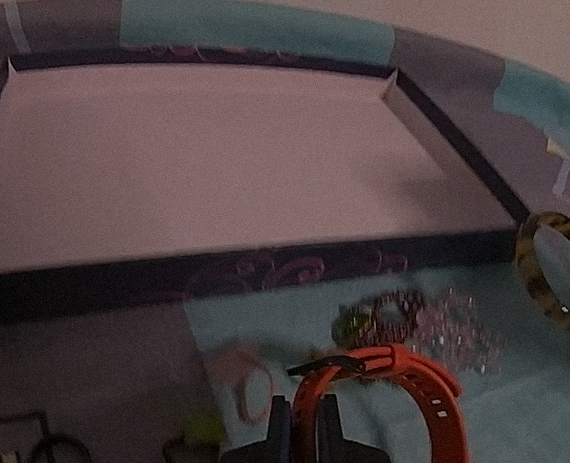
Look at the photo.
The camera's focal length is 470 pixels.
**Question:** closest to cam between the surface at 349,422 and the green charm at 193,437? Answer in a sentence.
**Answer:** Comparing how far the surface at 349,422 and the green charm at 193,437 are from the camera, the nearer is the green charm at 193,437.

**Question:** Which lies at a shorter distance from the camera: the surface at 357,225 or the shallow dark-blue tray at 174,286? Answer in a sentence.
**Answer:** Looking at the surface at 357,225 and the shallow dark-blue tray at 174,286, the camera sits closer to the shallow dark-blue tray at 174,286.

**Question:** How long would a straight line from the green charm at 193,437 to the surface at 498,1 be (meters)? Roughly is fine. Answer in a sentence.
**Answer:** The distance from the green charm at 193,437 to the surface at 498,1 is 0.53 m.

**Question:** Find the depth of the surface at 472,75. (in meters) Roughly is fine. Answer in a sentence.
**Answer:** The surface at 472,75 has a depth from the camera of 0.49 m.

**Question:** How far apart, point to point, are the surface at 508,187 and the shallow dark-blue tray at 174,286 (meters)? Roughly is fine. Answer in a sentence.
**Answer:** Measured point to point, the surface at 508,187 and the shallow dark-blue tray at 174,286 are 0.22 m apart.

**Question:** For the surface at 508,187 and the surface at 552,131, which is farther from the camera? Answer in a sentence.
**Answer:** Checking the surface at 508,187 against the surface at 552,131, the farther from the camera turns out to be the surface at 552,131.

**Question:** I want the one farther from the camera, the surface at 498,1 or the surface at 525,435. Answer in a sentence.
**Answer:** When the surface at 498,1 and the surface at 525,435 are compared by camera distance, the farther is the surface at 498,1.

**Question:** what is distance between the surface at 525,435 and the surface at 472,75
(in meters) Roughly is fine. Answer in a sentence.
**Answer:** Taking depth into account, the surface at 525,435 and the surface at 472,75 are 0.43 m apart.

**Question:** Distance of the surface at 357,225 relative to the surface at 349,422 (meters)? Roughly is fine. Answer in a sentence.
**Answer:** As the crow flies, the surface at 349,422 to the surface at 357,225 is 0.12 m.

